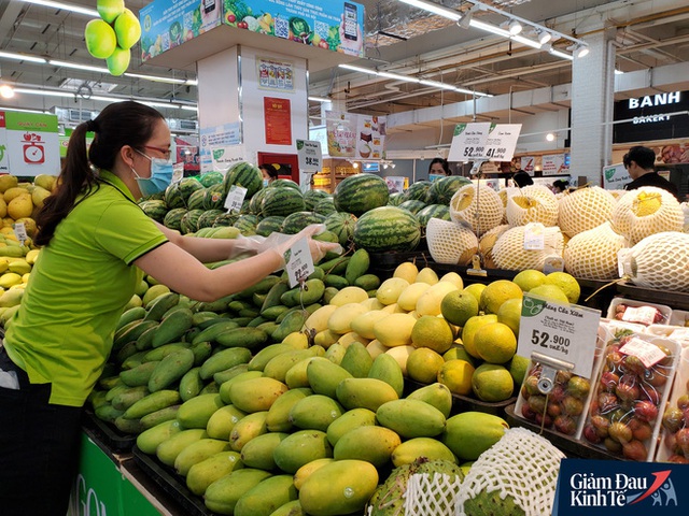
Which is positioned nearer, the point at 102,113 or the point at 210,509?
the point at 210,509

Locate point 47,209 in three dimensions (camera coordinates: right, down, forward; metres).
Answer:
(-0.97, -0.16, 1.72)

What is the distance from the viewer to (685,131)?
11438 mm

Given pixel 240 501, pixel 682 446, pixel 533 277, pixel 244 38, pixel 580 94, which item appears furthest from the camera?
pixel 580 94

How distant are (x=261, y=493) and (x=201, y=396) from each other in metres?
0.55

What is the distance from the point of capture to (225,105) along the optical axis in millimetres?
5750

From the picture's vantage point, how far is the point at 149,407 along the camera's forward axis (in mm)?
1714

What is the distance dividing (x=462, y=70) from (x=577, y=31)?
14.8 feet

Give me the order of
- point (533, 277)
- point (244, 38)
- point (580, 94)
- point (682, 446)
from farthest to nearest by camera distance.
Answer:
point (580, 94)
point (244, 38)
point (533, 277)
point (682, 446)

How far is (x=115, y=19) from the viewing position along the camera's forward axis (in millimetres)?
5445

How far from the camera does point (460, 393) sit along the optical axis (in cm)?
143

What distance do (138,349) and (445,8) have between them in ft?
23.2

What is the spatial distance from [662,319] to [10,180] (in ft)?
18.1

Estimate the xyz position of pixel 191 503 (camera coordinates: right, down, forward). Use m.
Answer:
(-0.38, 0.62, 1.31)

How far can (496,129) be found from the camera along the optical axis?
2055 millimetres

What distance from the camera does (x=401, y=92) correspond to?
58.3 ft

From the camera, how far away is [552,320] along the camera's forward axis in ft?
3.77

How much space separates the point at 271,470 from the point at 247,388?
0.25 meters

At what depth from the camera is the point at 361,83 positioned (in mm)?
15547

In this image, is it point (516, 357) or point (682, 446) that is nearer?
point (682, 446)

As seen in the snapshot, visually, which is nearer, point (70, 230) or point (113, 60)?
point (70, 230)

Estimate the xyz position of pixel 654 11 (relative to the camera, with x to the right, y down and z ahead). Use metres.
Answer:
(5.62, -4.49, 9.52)

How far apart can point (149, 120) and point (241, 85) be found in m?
3.90
